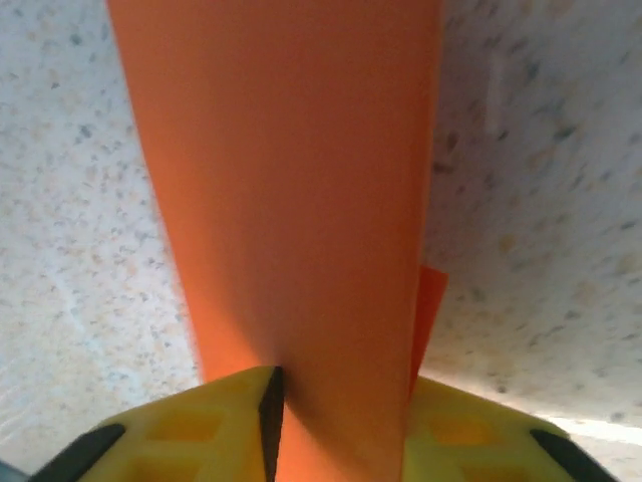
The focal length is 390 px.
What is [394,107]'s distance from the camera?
0.07 meters

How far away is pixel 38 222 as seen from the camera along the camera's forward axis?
161 mm

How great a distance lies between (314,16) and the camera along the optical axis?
0.07 m

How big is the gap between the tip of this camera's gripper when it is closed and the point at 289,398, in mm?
14

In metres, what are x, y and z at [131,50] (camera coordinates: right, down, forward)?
(-0.049, -0.049, 0.100)

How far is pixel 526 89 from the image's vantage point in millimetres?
66

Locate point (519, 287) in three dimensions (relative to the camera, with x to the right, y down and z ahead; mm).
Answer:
(41, 10, 81)

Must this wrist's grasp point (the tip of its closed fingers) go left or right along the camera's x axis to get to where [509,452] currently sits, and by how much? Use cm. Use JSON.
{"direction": "right", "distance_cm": 2.6}

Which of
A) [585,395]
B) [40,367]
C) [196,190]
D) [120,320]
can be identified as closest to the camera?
[585,395]

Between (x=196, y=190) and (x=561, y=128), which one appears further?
(x=196, y=190)

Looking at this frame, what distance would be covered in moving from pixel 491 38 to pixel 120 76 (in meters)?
0.09

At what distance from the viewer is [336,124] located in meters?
0.07

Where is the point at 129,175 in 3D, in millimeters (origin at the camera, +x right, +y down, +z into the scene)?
(-60, -20, 122)

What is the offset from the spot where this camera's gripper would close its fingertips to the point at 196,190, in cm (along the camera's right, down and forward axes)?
(-3.5, -4.8, 1.2)

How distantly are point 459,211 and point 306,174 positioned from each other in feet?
0.11

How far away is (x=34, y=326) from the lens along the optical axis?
0.21m

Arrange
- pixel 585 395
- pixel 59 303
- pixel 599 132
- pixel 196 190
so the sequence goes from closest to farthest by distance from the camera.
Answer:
1. pixel 599 132
2. pixel 585 395
3. pixel 196 190
4. pixel 59 303

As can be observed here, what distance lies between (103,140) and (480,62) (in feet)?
0.36

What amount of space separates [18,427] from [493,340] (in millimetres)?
391

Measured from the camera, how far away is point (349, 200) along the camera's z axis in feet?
0.26

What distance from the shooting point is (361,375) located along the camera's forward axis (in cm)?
8.6

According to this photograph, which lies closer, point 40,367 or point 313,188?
point 313,188

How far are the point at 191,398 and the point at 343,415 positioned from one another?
3.6cm

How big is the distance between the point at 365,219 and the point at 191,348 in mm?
102

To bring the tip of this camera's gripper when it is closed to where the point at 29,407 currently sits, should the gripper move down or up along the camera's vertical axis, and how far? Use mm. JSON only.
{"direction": "down", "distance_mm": 87}

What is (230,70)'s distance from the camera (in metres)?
0.08

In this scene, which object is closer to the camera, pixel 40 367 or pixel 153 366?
pixel 153 366
